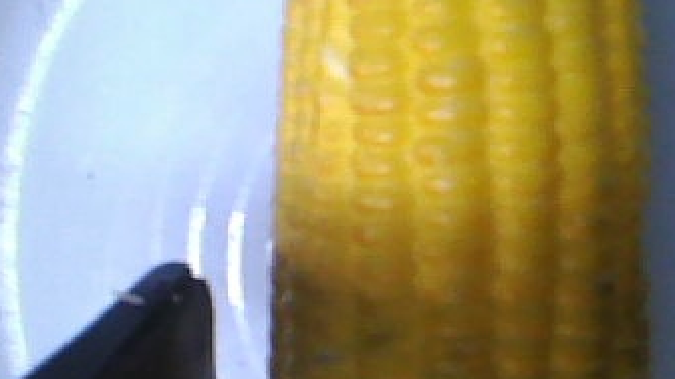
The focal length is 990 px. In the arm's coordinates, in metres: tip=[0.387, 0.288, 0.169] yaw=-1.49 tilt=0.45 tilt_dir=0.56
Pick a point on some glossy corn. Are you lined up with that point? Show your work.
Glossy corn: at (460, 353)
Spot straight below the gripper: (476, 329)
Offset right in the image ~ 0.000 m
Offset up in the image ~ -0.001 m
Image right, in the arm's axes = (cos(yaw), sin(yaw)) = (cos(-1.49), sin(-1.49)) = (0.081, -0.997)
Image up, in the arm's axes = (-sin(yaw), cos(yaw)) = (0.997, 0.081)
Move = offset right * image right + offset up * image up = 0.000 * (0.081, -0.997) + (-0.001) * (0.997, 0.081) = (-0.001, 0.000) m
Target = tip + move = (0.387, 0.288) + (-0.001, 0.000) = (0.386, 0.288) m
Distance to move = sqrt((-0.001)**2 + 0.000**2) = 0.001 m
Lined up (within 0.02 m)? 0.001 < 0.02, so yes
